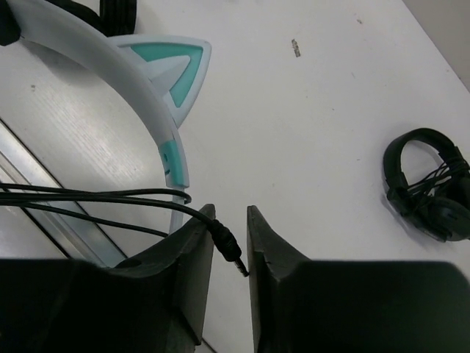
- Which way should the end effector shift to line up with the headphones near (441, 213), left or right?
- Right.
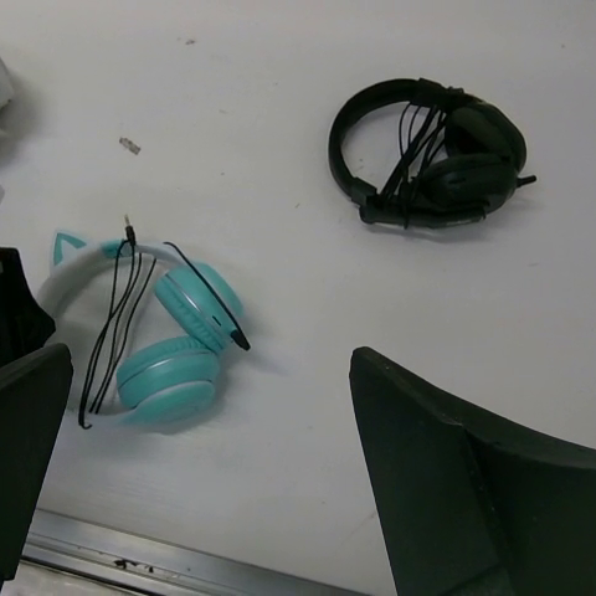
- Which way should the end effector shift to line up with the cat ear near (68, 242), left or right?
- Left.
